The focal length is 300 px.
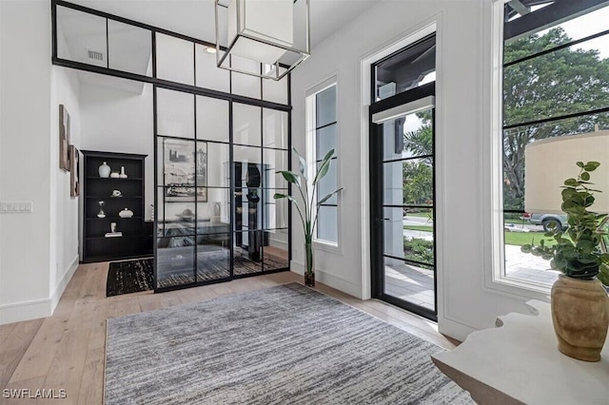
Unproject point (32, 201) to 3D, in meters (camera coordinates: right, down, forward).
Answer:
(-2.69, -0.01, 2.94)

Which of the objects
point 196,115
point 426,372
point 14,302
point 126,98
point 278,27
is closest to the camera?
point 426,372

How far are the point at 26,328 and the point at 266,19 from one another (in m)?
3.41

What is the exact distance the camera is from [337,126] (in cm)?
379

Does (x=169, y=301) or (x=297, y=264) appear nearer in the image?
(x=169, y=301)

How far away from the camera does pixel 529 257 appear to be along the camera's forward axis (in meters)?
2.20

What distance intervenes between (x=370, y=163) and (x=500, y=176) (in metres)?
1.42

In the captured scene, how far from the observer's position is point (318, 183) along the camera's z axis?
4.27 m

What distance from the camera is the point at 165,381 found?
6.23ft

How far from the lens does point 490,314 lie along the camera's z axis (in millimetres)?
2260

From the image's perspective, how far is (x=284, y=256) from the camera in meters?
4.76

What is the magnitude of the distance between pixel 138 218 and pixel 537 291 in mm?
6420

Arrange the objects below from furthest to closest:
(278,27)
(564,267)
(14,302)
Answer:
1. (14,302)
2. (278,27)
3. (564,267)

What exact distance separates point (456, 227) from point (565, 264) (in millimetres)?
1507

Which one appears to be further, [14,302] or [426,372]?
[14,302]

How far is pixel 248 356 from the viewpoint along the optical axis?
2.18m

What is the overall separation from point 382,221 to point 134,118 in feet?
18.2

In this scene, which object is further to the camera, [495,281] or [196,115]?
[196,115]

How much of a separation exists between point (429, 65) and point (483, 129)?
3.20 ft

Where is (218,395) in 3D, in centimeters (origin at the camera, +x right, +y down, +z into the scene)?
(-51, 115, 176)

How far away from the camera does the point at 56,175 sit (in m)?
3.28

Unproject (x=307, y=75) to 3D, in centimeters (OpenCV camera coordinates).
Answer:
(5, -187, 437)

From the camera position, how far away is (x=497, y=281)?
2229 mm
